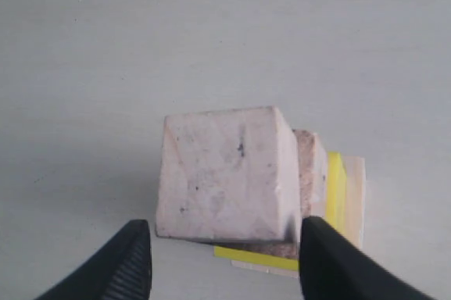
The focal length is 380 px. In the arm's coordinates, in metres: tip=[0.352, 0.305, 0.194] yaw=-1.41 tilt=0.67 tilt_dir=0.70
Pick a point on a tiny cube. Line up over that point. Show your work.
Tiny cube: pixel (226, 173)
Where the gripper would land: (225, 247)
Offset right in the image ≈ 0.002 m
Offset up in the image ≈ 0.022 m
Image right, in the arm's axes = (cos(yaw), sin(yaw)) = (cos(-1.41), sin(-1.41)) = (0.160, -0.987)
Image up, in the arm's axes = (-sin(yaw), cos(yaw)) = (0.987, 0.160)
Move = offset right × image right + offset up × image up = 0.002 × (0.160, -0.987) + 0.022 × (0.987, 0.160) = (0.022, 0.002) m
Target = tip + move = (0.352, 0.305) + (0.022, 0.002) = (0.374, 0.307) m
Length of the move = √(0.022² + 0.002²) = 0.022 m
Lined up before the move (within 0.02 m)? 0.022 ≥ 0.02, so no
